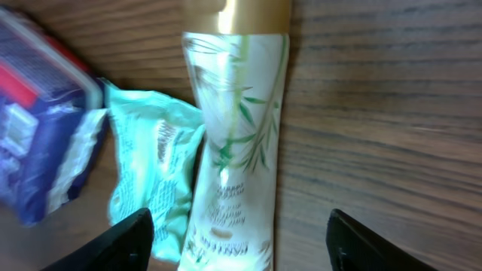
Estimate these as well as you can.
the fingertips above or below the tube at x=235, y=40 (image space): below
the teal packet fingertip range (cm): 8
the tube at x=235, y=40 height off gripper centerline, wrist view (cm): 6 up
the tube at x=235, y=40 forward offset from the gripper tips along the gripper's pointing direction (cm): 3
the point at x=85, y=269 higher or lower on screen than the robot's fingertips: lower
